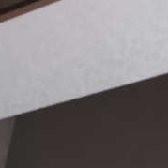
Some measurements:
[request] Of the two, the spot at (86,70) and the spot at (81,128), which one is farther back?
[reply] The spot at (81,128)
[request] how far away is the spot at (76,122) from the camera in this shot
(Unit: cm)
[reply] 90.5 cm
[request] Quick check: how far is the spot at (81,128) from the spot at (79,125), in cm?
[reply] 2.3 cm
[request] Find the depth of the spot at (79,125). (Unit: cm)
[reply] 88.7 cm
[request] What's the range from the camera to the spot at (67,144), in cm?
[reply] 81.1 cm
